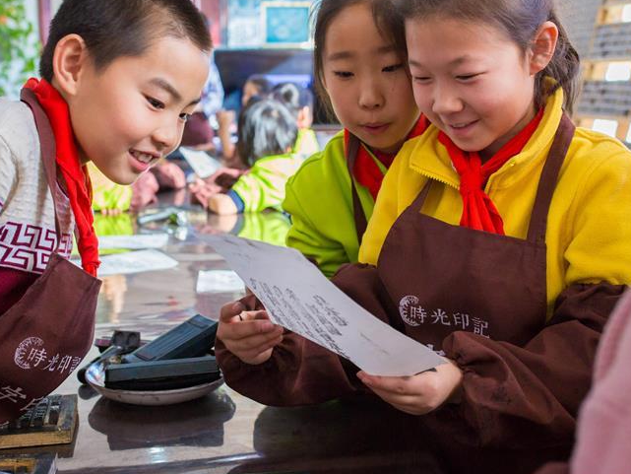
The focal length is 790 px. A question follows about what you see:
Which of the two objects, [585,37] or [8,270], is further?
[585,37]

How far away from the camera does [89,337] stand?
102 centimetres

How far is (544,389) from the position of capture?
0.83 metres

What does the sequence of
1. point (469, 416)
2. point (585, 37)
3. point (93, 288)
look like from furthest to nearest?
point (585, 37), point (93, 288), point (469, 416)

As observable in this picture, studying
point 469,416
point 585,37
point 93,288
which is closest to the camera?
point 469,416

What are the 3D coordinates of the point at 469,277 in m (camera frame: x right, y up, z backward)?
(0.19, -0.05, -0.96)

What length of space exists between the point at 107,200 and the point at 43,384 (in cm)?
179

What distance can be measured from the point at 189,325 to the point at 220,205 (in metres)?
1.45

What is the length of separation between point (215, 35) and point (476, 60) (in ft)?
19.5

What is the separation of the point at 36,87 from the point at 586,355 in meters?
0.78

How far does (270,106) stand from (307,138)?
10.1 inches

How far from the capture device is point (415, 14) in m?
1.02

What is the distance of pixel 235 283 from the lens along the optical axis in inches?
68.0

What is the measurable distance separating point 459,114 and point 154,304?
79 cm

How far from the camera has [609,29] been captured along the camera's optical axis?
2879 millimetres

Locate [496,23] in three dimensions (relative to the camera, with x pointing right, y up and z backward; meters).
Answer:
(0.23, 0.27, -0.99)

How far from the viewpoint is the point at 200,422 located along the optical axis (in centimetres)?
102

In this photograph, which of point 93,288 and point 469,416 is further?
point 93,288

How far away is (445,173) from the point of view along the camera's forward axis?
1059 millimetres

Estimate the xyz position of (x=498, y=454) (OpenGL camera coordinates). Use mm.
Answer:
(214, -254, -934)

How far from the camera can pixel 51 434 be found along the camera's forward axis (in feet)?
3.14

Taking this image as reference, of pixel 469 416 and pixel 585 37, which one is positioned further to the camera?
pixel 585 37

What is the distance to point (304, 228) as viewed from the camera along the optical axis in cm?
139
